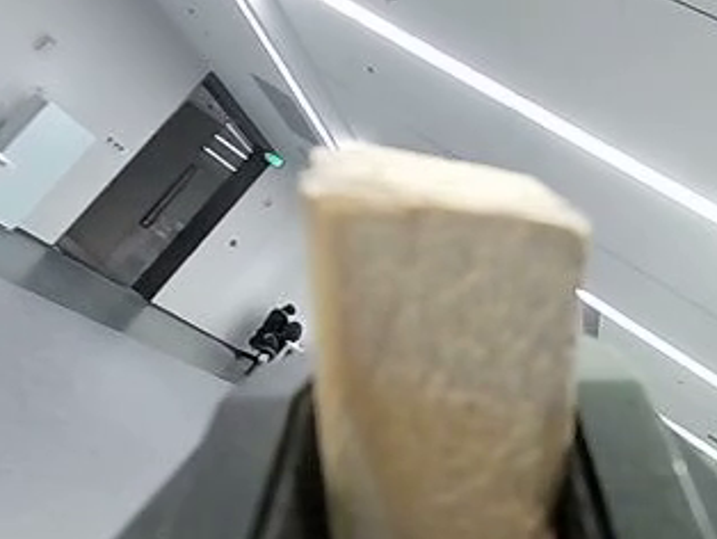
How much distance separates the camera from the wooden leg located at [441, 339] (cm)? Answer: 6.3
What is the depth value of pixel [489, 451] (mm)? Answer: 65
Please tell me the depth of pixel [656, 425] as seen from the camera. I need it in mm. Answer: 66
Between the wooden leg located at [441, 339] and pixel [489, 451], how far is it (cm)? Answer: 1.2
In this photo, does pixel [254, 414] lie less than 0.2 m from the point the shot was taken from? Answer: yes
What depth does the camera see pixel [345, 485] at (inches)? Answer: 2.7
